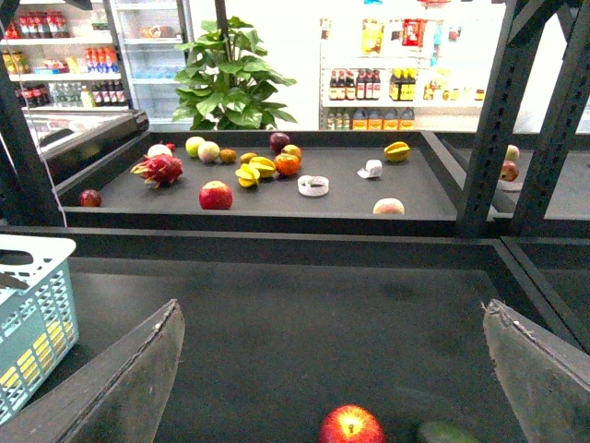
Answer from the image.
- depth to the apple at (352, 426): 44 cm
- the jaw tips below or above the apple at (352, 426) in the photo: Above
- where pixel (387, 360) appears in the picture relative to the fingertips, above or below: Below
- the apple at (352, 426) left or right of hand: Right
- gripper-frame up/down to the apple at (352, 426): Down: 36 cm
